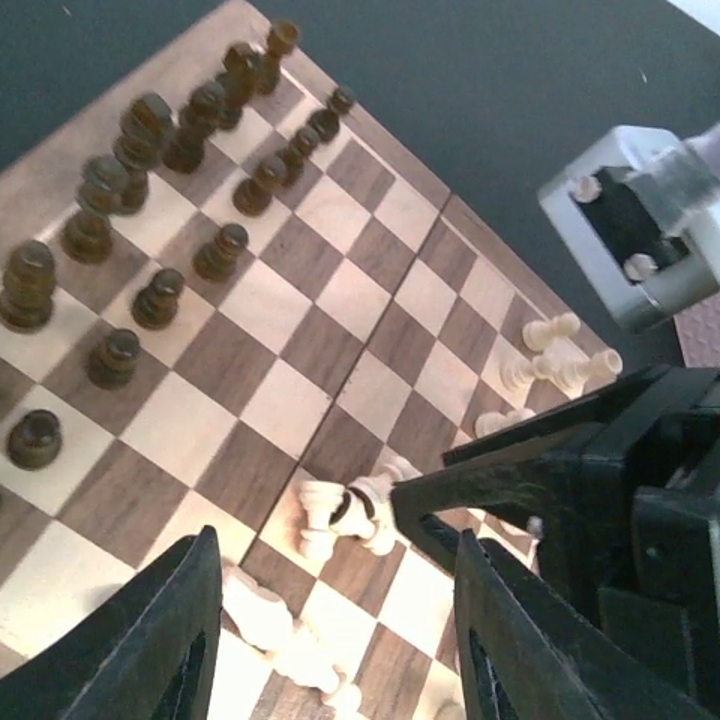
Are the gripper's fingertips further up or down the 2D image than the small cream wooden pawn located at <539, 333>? down
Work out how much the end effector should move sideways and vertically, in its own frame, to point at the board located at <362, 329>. 0.8 cm to the right / 2.6 cm down
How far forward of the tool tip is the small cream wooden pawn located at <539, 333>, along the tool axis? 20.8 cm
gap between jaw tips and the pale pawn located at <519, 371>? 21.1 cm
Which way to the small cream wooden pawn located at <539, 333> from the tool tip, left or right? right
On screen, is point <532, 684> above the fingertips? no
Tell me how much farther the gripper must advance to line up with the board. 16.5 cm
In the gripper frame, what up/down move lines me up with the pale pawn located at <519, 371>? 5.5 cm down
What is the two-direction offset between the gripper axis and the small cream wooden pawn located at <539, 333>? 10.0 cm to the right / 4.5 cm down
